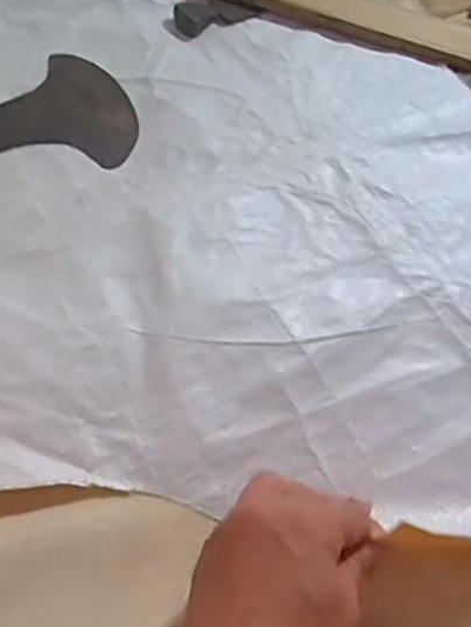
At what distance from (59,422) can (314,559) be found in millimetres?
152

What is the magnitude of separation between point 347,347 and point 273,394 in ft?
0.178

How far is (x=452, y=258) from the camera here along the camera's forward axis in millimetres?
448

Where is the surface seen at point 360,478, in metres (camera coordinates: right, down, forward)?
(0.067, 0.088, 0.383)

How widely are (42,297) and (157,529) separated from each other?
14.6cm

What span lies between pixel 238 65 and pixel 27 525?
1.226 feet

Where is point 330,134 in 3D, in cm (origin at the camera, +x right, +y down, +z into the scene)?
(6.8, -12.9, 50.3)

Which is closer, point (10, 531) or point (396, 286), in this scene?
point (10, 531)

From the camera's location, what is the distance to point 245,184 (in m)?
0.468

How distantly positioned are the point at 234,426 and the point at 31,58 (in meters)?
0.333

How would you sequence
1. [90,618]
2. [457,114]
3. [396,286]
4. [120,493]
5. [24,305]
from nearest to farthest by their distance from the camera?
[90,618], [120,493], [24,305], [396,286], [457,114]

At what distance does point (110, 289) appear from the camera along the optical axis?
410 millimetres

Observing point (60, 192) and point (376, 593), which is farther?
point (60, 192)

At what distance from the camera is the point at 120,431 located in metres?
0.374

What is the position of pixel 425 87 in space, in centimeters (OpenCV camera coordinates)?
(14.8, -17.6, 54.5)

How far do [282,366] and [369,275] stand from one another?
8.6 centimetres

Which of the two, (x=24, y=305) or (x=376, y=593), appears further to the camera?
(x=24, y=305)

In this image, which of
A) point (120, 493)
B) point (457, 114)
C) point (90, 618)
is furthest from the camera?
point (457, 114)

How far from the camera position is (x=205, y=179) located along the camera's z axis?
18.50 inches

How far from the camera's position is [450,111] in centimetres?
52.3

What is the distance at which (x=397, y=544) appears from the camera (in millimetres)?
336

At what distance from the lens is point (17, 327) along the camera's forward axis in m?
0.387

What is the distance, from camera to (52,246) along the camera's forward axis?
0.424m
